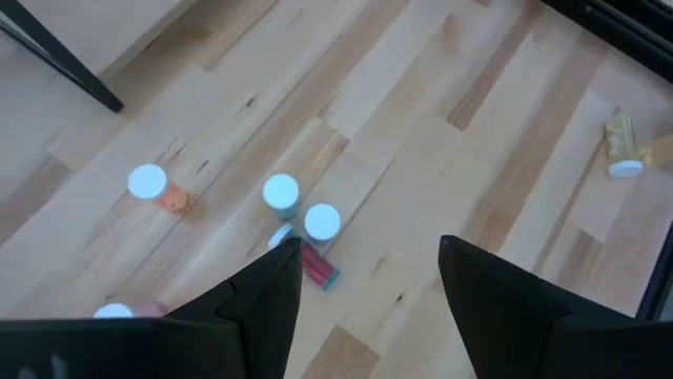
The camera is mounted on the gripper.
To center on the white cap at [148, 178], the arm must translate left.
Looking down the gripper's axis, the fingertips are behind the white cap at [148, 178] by 5 in.
